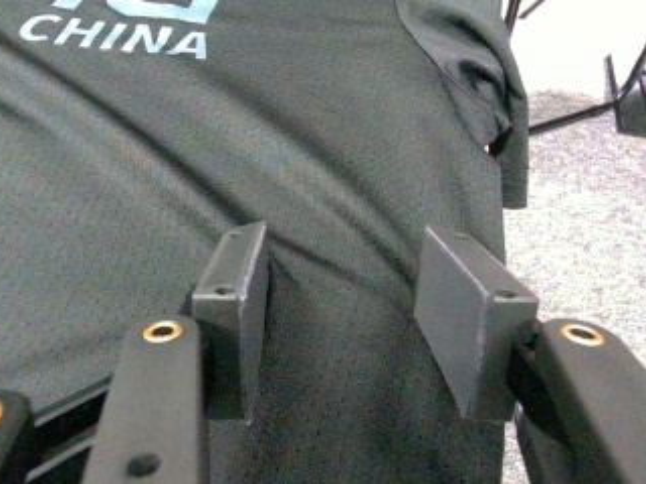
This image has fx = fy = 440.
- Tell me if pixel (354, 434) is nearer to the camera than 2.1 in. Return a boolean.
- False
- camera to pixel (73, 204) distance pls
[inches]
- Pixel (73, 204) sits about 5.8 in away.
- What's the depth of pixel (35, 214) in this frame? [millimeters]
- It's 142 mm away.
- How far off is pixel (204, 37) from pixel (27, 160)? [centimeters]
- My estimate is 9.4 cm.
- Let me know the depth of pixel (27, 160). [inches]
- Somewhere near 6.2 in.
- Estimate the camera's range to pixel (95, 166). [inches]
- I'd estimate 6.2 in.
